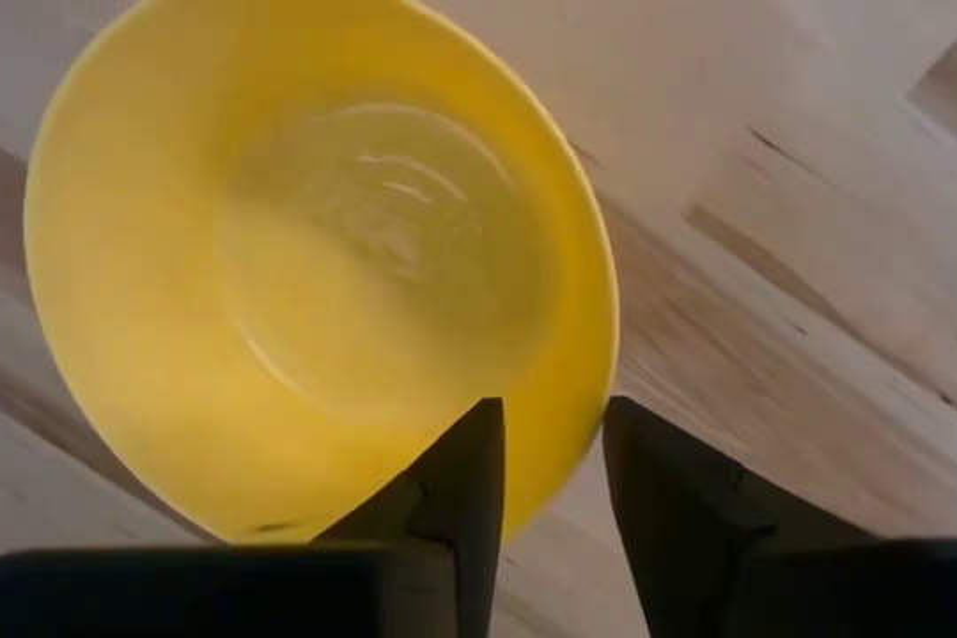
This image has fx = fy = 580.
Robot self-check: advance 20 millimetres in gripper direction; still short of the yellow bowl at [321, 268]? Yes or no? yes
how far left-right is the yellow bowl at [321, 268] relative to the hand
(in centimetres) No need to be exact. 6 centimetres to the left, approximately.
